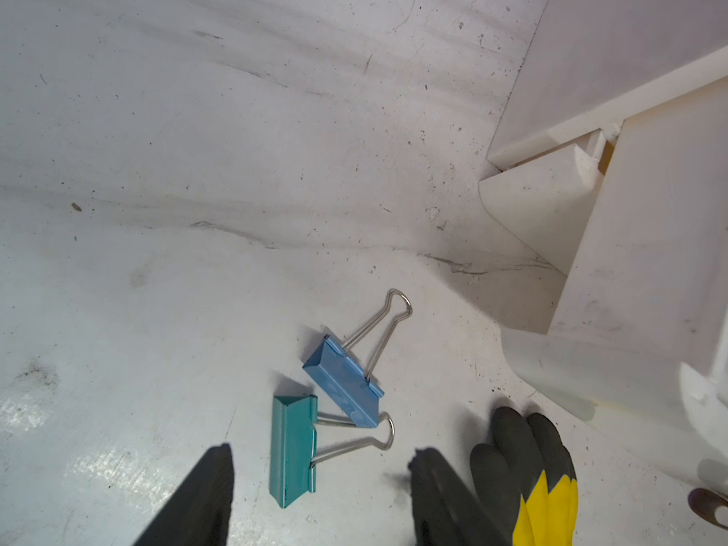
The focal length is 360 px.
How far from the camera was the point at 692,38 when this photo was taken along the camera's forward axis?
180mm

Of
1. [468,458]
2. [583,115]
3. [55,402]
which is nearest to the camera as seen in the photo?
[55,402]

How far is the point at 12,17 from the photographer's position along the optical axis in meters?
0.17

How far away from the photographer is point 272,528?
0.21 metres

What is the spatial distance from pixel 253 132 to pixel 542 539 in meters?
0.31

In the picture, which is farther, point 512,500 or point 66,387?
point 512,500

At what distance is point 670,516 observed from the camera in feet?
1.16

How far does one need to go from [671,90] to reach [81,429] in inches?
12.94

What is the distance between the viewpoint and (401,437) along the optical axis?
0.25 meters

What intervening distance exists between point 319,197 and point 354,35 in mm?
113

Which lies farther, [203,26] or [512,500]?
[512,500]

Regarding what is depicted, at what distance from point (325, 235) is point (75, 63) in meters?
0.16

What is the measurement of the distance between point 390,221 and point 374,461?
0.482ft

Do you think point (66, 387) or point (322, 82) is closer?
point (66, 387)

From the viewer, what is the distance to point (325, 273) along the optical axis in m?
0.23

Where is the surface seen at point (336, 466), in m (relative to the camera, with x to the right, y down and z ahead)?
(-0.018, 0.111, 0.228)

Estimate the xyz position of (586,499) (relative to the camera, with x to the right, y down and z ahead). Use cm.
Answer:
(17.4, 16.7, 31.4)

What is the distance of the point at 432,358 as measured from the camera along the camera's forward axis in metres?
0.26

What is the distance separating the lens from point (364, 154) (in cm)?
24.7

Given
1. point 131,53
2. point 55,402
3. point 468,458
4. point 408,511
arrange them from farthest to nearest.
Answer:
point 468,458
point 408,511
point 131,53
point 55,402

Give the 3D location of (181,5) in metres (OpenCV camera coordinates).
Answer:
(-0.109, -0.150, 0.203)

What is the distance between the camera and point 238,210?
0.21 m

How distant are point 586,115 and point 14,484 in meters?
0.35
